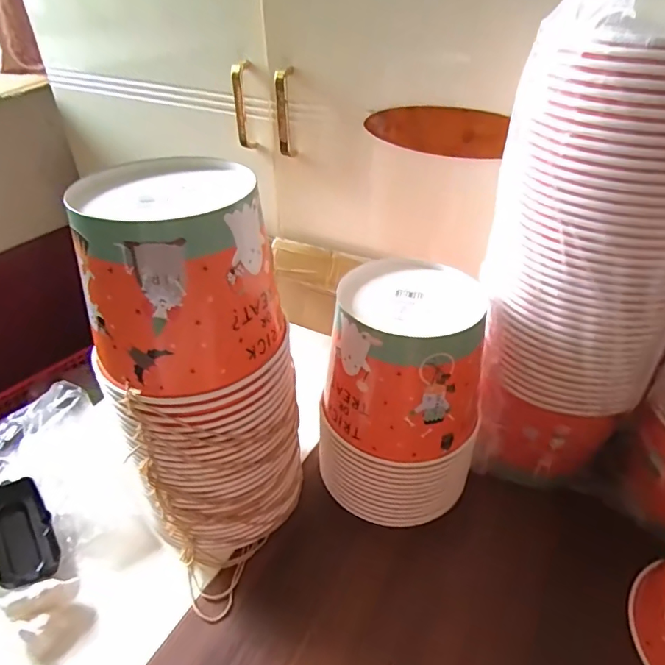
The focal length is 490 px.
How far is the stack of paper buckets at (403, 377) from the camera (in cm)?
49.1
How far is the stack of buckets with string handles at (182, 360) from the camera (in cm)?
42.9
